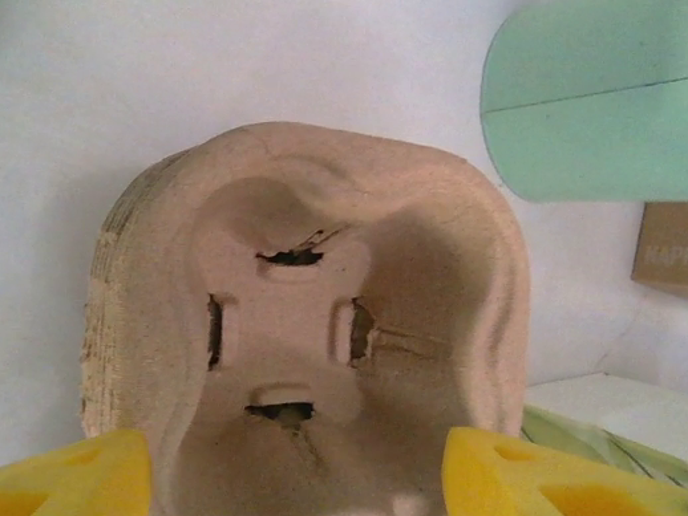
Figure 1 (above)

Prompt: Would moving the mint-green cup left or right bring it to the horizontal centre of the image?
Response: Left

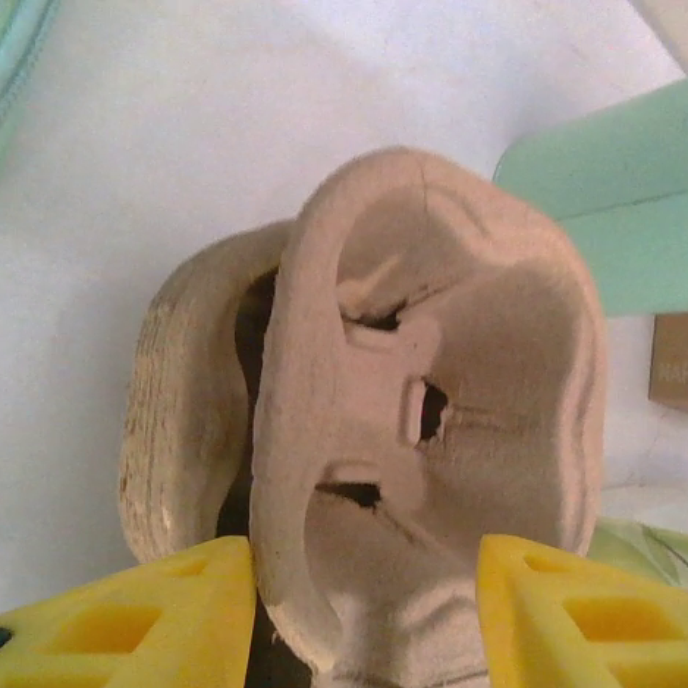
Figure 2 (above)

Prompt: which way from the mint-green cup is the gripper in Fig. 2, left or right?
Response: Left

